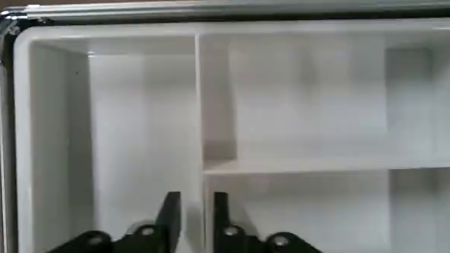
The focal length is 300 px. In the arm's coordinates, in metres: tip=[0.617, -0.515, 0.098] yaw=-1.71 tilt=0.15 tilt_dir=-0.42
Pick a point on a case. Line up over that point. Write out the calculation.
Case: at (306, 107)
Going straight down, the gripper lands at: (199, 200)
Error right in the picture ≈ 0.065 m
Error up in the picture ≈ 0.054 m
Picture right, in the arm's axes = (cos(yaw), sin(yaw)) = (cos(-1.71), sin(-1.71)) = (-0.139, -0.990)
Picture up, in the arm's axes = (-sin(yaw), cos(yaw)) = (0.990, -0.139)
Move = error right · picture right + error up · picture up = 0.065 · (-0.139, -0.990) + 0.054 · (0.990, -0.139) = (0.044, -0.072) m
Goal = tip + move = (0.617, -0.515) + (0.044, -0.072) = (0.661, -0.587) m
Distance to move = √(0.044² + (-0.072)²) = 0.084 m
Lined up already (within 0.02 m)? 0.084 ≥ 0.02, so no
